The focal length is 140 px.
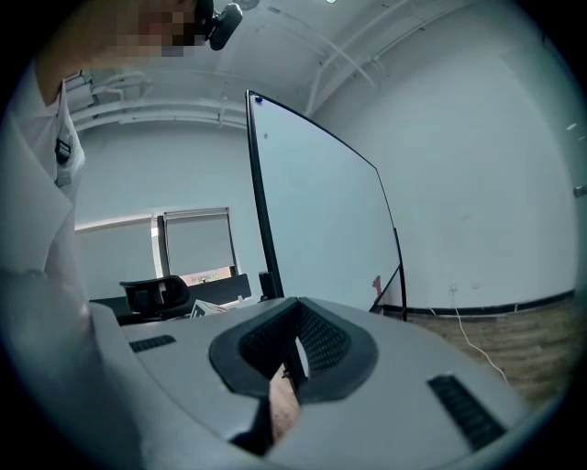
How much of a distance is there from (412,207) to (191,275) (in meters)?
2.49

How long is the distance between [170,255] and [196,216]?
502 millimetres

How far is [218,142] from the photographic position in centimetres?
146.8

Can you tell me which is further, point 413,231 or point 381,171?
point 381,171

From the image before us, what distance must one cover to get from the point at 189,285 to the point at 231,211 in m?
0.94

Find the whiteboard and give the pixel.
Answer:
[315, 220]

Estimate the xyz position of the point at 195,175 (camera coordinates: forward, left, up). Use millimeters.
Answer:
(1308, 1130, 639)

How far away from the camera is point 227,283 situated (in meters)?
1.15

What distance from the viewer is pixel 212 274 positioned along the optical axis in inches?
53.66

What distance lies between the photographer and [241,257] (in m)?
1.51

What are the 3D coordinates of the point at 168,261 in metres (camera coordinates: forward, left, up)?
(1.091, 1.284, -0.293)

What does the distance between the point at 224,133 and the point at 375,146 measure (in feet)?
6.48

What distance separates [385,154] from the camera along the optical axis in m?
1.35

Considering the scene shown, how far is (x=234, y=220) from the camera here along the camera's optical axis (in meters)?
1.51

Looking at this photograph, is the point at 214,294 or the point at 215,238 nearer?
the point at 214,294

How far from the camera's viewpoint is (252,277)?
1537mm

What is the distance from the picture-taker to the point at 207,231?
136.5 cm
